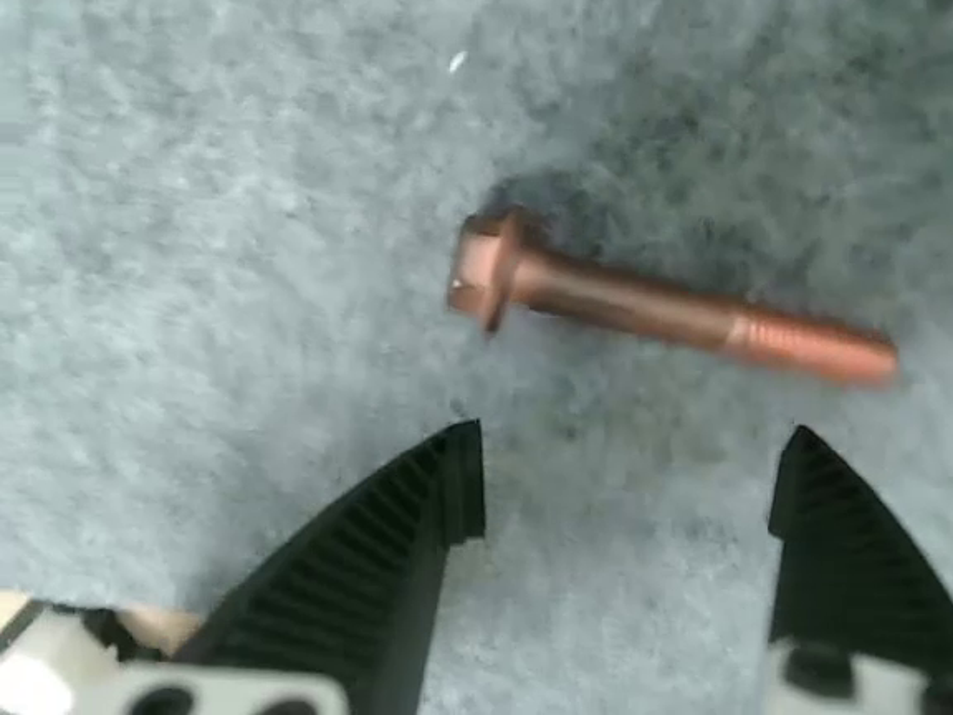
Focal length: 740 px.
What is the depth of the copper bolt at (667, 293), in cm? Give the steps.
True size ~ 6.5 cm
Edge pixels: (454, 262), (831, 318)
Size in the image = sqrt((831 - 454)**2 + (318 - 262)**2) = 381 px
Depth = focal length * true size / size in the image = 740 * 6.5 / 381 = 12.6 cm
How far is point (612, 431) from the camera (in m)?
0.147
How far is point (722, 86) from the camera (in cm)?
11.0
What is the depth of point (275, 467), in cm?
16.2
